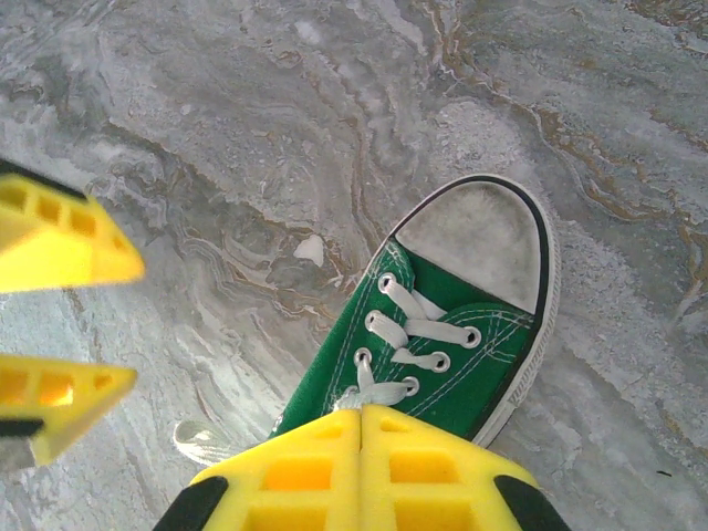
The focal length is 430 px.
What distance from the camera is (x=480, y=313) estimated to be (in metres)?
0.181

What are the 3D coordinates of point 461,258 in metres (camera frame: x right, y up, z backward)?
(0.046, 0.003, -0.188)

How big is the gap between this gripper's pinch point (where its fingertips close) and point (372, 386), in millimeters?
85

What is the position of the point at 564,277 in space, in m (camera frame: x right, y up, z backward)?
(0.102, -0.005, -0.210)

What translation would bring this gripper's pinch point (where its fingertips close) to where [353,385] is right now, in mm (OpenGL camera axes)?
(-2, -17, -97)

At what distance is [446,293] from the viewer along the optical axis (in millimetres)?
188

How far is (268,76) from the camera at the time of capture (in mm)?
325

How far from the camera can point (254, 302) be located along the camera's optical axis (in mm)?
266

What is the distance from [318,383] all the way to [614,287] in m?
0.145

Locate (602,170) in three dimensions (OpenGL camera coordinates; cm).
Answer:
(12.7, 4.9, -22.0)

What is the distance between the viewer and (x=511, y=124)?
245 mm

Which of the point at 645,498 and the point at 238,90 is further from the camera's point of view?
the point at 238,90

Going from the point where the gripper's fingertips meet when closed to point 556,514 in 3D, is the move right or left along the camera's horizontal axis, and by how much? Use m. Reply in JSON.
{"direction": "right", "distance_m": 0.025}

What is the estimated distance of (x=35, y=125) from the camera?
0.414m

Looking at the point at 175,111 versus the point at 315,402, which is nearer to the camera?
the point at 315,402

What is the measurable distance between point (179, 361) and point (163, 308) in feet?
0.135

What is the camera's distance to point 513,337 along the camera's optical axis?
0.593 ft

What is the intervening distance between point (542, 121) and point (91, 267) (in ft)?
0.782

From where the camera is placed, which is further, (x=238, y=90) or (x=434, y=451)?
(x=238, y=90)

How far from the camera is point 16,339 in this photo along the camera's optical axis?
0.330m

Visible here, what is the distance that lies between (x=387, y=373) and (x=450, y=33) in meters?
0.226

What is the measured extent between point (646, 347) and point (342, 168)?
18.9 centimetres

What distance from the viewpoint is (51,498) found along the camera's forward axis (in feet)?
0.891

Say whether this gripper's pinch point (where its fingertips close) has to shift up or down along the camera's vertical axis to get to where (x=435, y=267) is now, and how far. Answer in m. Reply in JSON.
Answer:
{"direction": "up", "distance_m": 0.035}

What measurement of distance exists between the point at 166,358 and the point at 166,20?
0.315 m

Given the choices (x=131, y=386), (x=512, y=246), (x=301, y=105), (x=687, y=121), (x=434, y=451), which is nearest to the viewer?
(x=434, y=451)

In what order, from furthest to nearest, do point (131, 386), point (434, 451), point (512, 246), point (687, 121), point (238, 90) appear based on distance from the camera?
point (238, 90), point (687, 121), point (512, 246), point (131, 386), point (434, 451)
